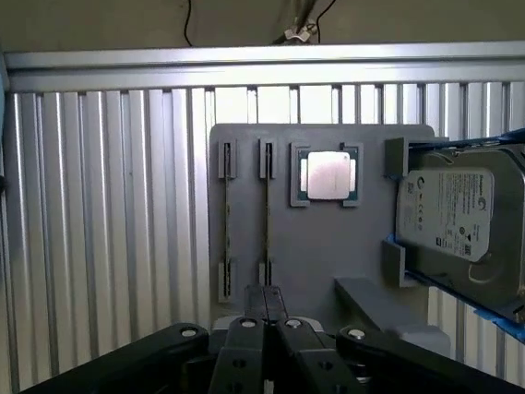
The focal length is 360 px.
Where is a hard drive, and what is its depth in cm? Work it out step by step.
Pixel: (460, 200)
Opposite edges: (461, 148), (461, 296)
Size in the image = 296 - 148 = 148 px
Actual size ≈ 10.0 cm
Depth = focal length * actual size / size in the image = 360 * 10.0 / 148 = 24.3 cm
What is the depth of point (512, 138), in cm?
20.4
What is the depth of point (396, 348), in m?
0.094
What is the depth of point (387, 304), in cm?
26.9
